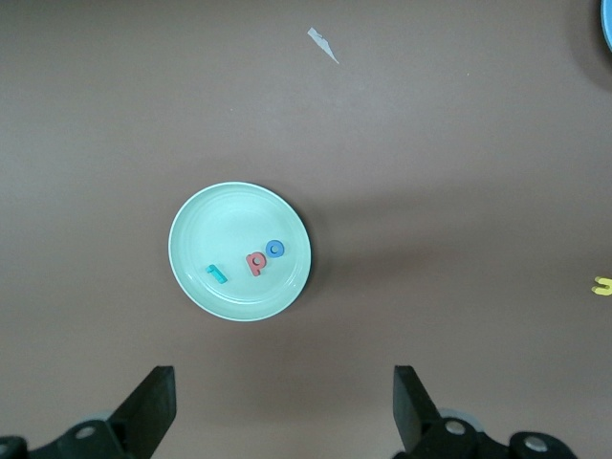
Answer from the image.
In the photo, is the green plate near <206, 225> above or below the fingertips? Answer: above
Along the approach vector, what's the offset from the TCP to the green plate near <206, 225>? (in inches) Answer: 14.3 inches
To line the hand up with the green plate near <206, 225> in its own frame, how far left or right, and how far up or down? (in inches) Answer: left by 5.3 inches / up by 1.7 inches
